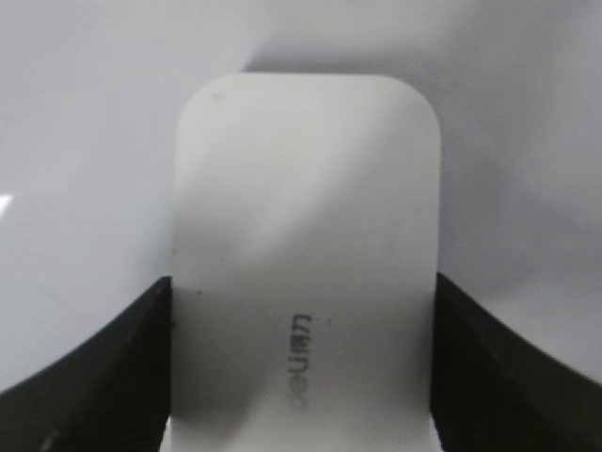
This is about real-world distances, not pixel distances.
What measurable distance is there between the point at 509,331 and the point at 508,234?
5.1 cm

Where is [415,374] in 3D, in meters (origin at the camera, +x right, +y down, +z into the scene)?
(0.026, 0.038, 0.106)

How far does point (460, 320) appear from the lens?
3.70 inches

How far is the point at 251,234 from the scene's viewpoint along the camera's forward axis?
0.10 meters

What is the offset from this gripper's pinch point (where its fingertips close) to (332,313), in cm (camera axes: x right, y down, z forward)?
(0.8, -0.2, -1.7)

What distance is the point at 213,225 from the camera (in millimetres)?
105

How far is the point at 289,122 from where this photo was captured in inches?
4.14

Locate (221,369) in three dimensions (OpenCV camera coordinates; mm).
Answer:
(-19, 36, 105)

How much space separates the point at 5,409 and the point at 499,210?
0.12m

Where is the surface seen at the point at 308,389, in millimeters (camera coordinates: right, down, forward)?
(1, 41, 105)

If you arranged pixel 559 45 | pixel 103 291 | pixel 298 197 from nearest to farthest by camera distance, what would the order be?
pixel 298 197
pixel 559 45
pixel 103 291

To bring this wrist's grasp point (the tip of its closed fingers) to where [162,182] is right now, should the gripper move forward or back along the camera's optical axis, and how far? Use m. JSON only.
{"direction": "forward", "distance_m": 0.021}

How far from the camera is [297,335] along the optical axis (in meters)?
0.10

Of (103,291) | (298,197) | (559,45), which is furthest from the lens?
(103,291)

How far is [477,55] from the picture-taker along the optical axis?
13.0 centimetres

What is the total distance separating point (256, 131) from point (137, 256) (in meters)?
0.07

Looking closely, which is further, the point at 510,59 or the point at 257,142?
the point at 510,59

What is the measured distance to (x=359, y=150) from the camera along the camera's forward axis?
10.5 cm

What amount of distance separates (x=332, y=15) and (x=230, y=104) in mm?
48

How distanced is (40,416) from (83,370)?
0.044 feet

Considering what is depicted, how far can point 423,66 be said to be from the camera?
132 mm

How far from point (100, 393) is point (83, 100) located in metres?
0.10

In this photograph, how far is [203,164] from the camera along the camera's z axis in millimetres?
106

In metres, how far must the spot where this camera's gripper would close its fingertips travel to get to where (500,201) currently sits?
0.07

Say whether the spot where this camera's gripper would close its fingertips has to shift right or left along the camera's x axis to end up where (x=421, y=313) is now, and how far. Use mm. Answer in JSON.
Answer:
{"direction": "right", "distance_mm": 28}

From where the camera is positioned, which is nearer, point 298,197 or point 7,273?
point 298,197

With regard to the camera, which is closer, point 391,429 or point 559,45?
point 391,429
